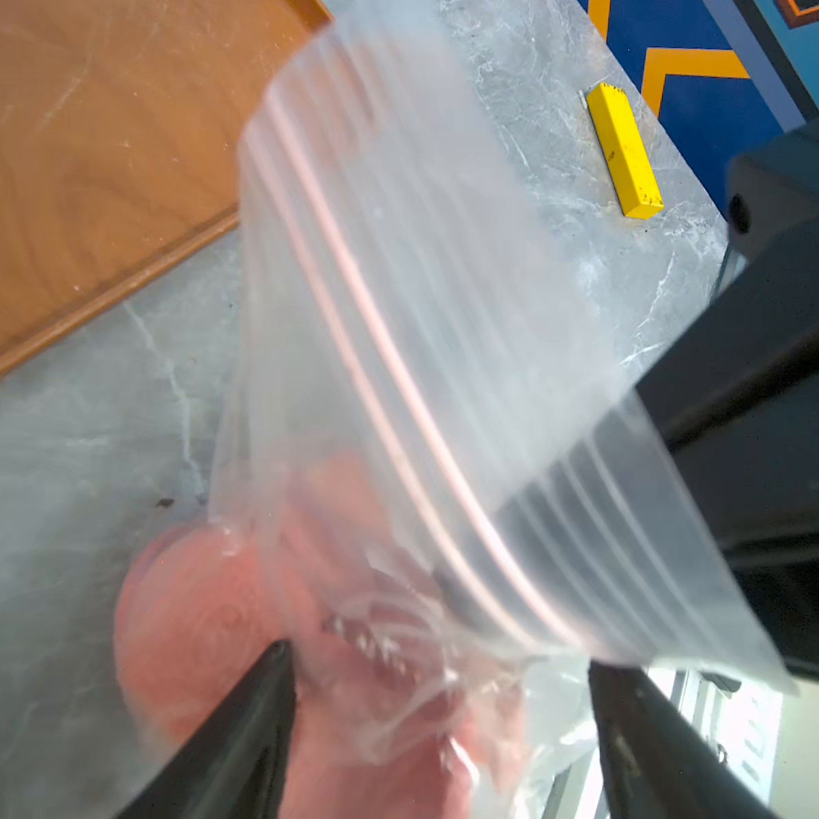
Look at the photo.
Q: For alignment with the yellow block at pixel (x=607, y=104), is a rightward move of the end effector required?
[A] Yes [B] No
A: A
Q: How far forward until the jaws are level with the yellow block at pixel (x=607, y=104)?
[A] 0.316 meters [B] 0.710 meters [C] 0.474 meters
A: A
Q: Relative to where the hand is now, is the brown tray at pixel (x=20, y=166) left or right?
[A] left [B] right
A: A
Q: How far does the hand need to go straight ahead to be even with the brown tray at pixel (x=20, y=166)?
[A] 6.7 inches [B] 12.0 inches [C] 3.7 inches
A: C
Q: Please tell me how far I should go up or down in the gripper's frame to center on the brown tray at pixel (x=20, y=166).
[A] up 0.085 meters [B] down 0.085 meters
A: A
